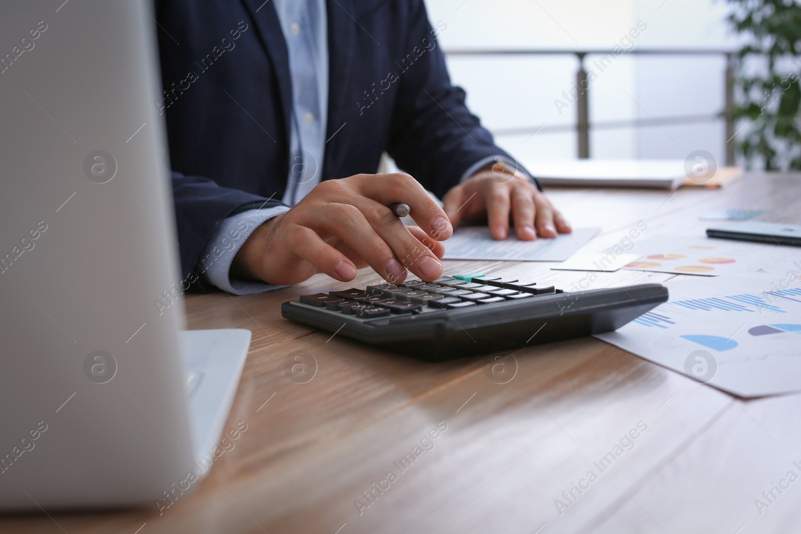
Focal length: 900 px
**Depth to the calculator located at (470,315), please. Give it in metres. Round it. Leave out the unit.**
0.39

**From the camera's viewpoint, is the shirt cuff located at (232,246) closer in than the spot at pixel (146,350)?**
no

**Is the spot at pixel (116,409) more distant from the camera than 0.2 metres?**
yes

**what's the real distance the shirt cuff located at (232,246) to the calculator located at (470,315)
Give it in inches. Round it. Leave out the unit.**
9

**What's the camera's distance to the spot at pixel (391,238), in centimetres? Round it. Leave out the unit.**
51

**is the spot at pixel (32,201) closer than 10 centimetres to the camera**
no

